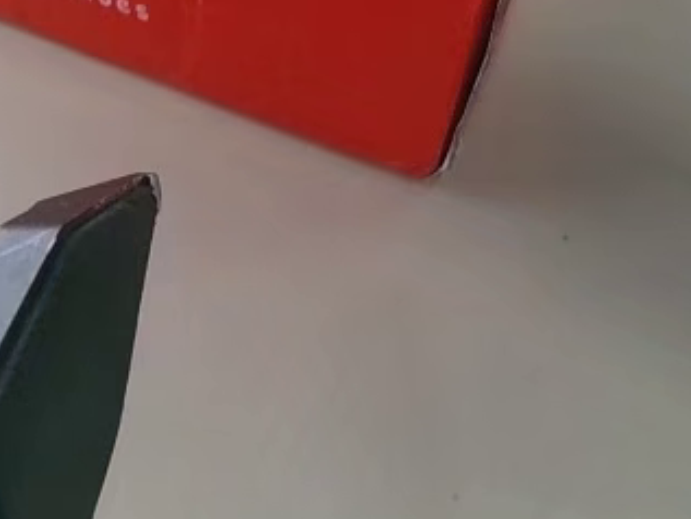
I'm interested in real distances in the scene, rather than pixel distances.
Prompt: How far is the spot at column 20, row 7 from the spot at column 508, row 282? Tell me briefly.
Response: I get 126 mm.

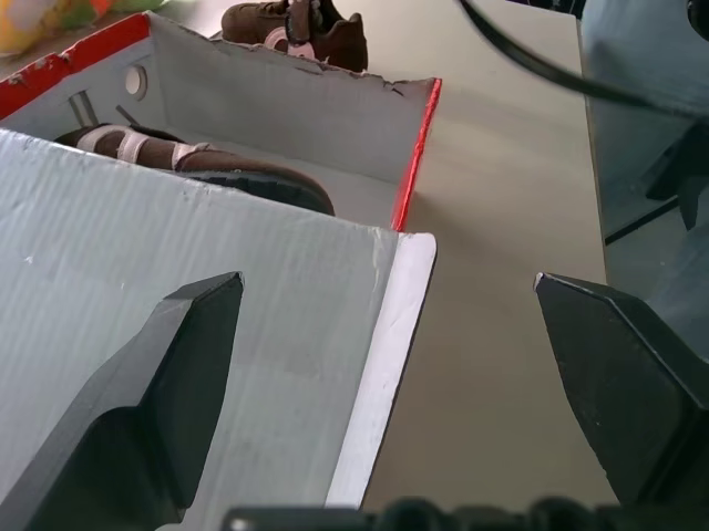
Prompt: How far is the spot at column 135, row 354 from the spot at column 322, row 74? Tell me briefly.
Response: I get 227 mm.

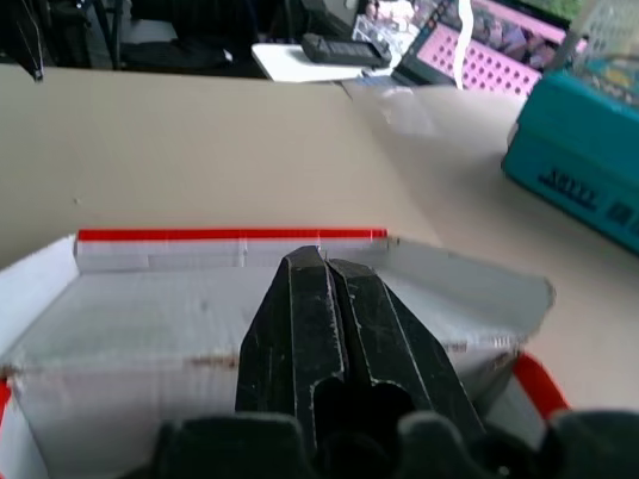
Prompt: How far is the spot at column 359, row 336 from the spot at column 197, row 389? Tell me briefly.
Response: I get 116 mm.

